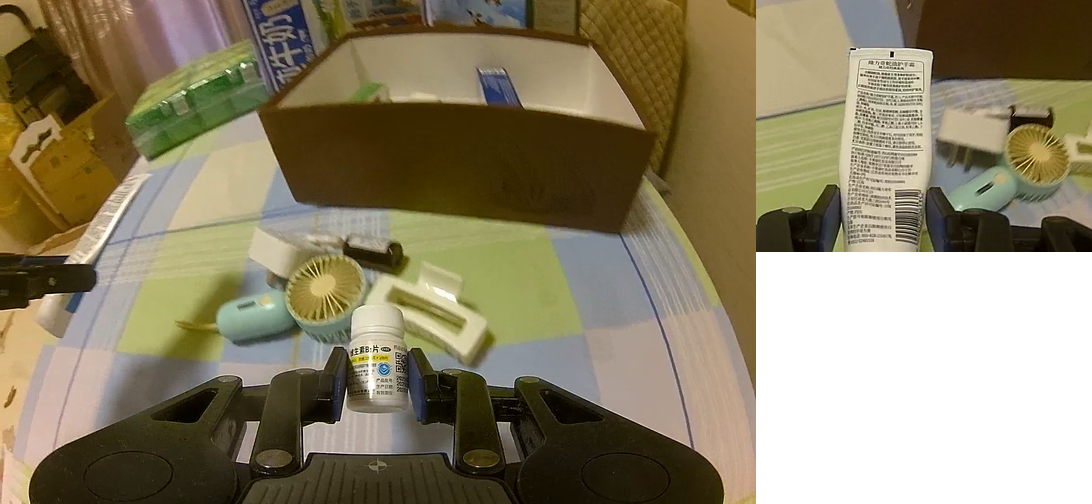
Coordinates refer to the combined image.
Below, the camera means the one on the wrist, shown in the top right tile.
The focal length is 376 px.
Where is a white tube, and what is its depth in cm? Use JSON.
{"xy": [887, 156], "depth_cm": 16.2}
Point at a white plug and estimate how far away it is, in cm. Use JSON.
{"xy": [970, 129], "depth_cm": 29.8}
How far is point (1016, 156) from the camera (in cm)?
29.8
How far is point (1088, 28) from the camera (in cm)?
35.0
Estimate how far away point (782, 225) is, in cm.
9.4
